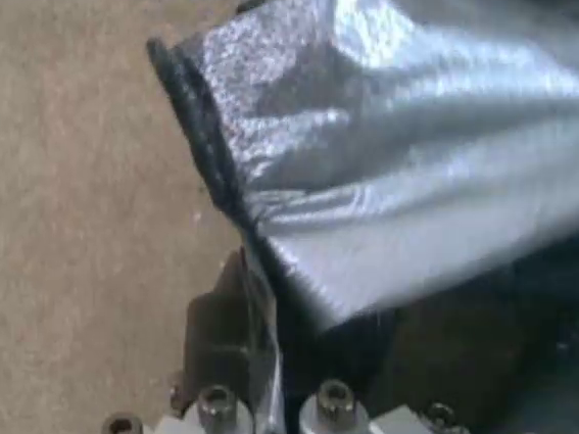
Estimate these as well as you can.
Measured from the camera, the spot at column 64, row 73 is 48.2 centimeters away.
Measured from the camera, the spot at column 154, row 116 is 47.3 centimeters away.
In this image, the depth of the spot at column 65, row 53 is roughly 49.3 centimeters.
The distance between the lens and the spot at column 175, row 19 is 52.3 centimeters.
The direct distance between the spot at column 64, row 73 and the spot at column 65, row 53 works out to 2.2 centimeters.
